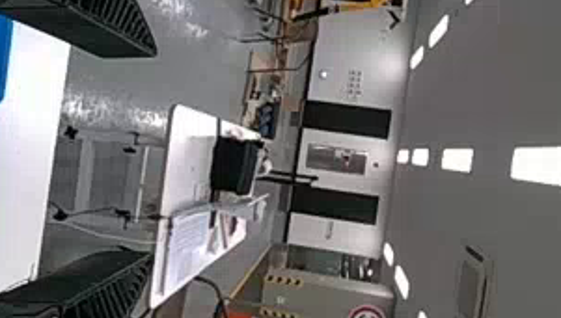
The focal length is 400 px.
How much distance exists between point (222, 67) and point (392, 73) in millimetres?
5824

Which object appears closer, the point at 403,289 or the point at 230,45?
the point at 230,45

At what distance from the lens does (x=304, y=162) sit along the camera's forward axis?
29.212 feet

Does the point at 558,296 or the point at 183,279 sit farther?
the point at 558,296

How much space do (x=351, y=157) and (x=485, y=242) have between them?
5.132 meters

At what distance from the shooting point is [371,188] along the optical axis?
8.801 metres

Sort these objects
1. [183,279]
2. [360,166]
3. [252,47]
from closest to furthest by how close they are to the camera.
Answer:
[183,279], [252,47], [360,166]

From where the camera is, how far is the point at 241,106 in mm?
4495

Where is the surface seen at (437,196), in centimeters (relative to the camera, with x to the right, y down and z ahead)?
(219.7, 52.3, 556.4)

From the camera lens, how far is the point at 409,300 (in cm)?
631.7

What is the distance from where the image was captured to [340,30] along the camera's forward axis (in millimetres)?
8762

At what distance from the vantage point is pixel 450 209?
16.222 ft

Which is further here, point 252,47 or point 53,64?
point 252,47

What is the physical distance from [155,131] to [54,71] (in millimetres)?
2148

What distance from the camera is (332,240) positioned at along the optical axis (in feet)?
29.141

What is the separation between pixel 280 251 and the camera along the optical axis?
29.279 feet

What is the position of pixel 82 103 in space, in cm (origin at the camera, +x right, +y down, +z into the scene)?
(-93.0, -26.5, 193.4)

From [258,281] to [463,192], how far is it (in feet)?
14.378

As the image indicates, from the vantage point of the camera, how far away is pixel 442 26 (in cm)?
653.5

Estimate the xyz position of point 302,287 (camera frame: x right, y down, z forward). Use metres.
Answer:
(0.416, 2.343, 7.355)

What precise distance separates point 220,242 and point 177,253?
505mm

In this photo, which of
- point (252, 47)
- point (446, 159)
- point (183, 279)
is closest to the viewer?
point (183, 279)

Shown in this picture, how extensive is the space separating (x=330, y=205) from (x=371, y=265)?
62.40 inches
